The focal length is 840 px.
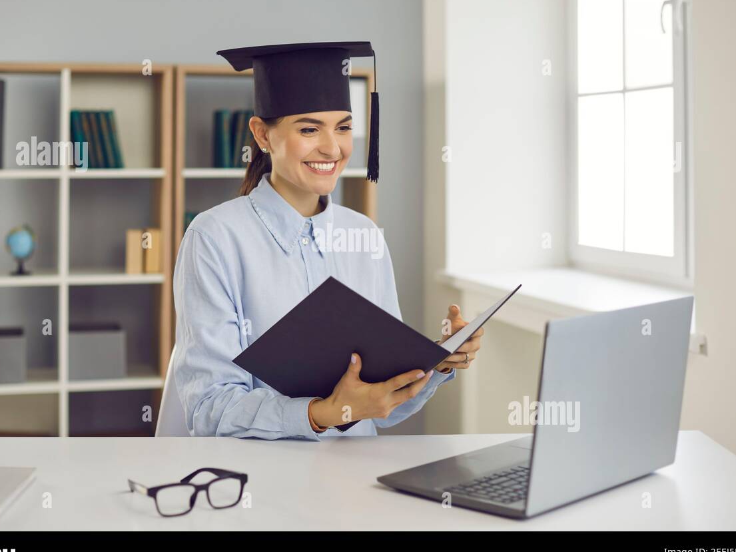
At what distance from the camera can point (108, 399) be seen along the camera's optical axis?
348 centimetres

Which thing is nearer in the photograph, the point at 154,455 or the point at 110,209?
the point at 154,455

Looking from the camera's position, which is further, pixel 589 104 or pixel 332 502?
pixel 589 104

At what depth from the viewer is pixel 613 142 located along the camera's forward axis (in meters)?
3.07

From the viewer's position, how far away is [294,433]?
1366 millimetres

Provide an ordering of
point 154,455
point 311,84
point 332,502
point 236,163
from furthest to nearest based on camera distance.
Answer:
point 236,163 > point 311,84 > point 154,455 > point 332,502

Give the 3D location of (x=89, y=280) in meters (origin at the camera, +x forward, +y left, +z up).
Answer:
(3.14, 1.05, -0.02)

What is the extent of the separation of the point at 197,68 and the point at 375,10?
3.05ft

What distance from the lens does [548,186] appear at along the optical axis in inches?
134

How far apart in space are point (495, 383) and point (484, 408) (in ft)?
0.38

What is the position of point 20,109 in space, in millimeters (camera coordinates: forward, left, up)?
(3355, 1403, 672)

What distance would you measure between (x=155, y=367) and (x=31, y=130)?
1083 mm

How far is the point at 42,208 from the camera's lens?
3395 millimetres

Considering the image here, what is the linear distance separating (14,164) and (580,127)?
2.22m

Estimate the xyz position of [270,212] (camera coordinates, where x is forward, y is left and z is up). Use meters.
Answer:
(1.70, 0.20, 0.13)

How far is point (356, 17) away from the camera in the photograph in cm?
366

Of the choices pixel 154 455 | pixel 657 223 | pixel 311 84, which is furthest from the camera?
pixel 657 223

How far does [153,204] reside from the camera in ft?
11.4

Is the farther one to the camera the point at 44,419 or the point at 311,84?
the point at 44,419

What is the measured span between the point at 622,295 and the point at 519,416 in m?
0.80

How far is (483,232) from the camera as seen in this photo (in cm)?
340

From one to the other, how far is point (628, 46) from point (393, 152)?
114cm

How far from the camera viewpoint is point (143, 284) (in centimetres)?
353
